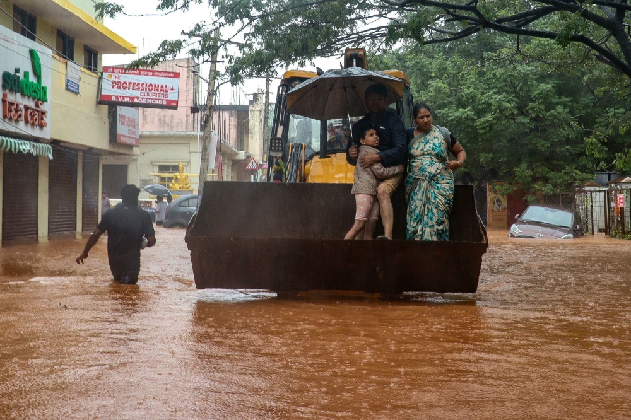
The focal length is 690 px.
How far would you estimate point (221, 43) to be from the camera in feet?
45.7

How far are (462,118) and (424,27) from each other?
20389 mm

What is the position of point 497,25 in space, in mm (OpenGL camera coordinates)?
(3022, 3064, -11453)

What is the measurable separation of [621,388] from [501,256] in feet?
37.9

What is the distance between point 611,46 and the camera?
56.1ft

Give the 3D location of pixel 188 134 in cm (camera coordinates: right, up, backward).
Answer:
(-735, 440, -3991)

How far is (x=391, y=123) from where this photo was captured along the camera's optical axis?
23.9 feet

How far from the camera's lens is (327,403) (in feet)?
11.4

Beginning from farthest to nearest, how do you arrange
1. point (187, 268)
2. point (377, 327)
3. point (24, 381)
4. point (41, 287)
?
1. point (187, 268)
2. point (41, 287)
3. point (377, 327)
4. point (24, 381)

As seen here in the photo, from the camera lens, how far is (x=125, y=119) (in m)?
25.3

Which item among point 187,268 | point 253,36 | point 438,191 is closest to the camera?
point 438,191

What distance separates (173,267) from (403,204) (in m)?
5.70

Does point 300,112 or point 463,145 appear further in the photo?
point 463,145

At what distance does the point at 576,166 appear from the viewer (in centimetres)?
3153

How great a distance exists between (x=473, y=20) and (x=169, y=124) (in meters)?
36.4

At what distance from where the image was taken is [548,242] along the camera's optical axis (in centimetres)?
2005

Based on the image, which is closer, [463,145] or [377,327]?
[377,327]

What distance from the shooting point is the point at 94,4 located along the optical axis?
22375 millimetres

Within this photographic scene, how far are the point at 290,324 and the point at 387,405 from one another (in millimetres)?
2306

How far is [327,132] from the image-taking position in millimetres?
9273

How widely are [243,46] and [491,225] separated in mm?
25272

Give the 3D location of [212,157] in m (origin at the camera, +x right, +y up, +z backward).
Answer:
(-5.01, 2.53, -33.53)

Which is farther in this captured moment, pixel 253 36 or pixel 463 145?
pixel 463 145
